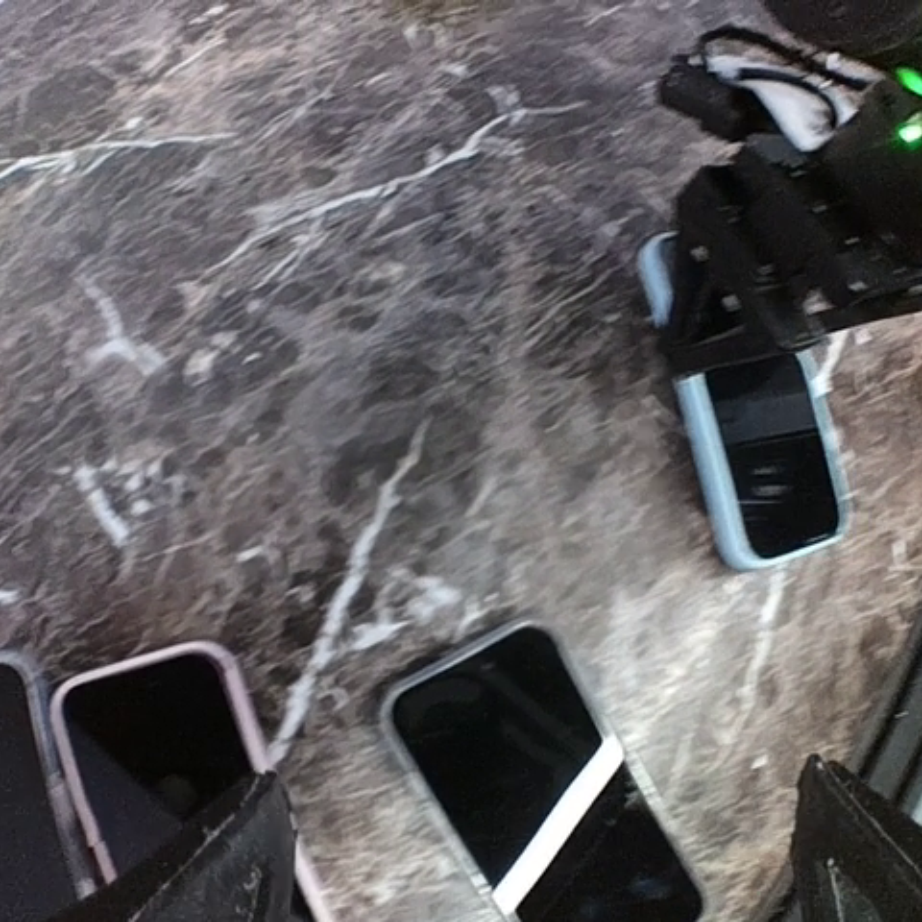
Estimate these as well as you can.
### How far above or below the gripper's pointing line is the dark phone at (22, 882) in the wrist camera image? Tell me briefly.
The dark phone at (22, 882) is 0.120 meters down.

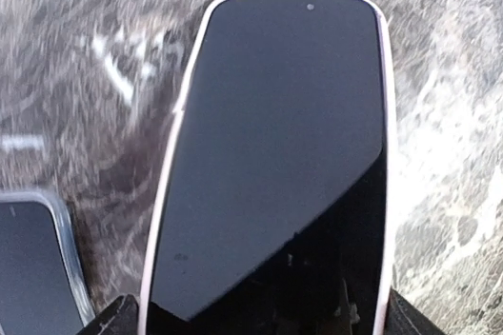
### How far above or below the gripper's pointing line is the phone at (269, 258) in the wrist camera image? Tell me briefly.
The phone at (269, 258) is 0.019 meters up.

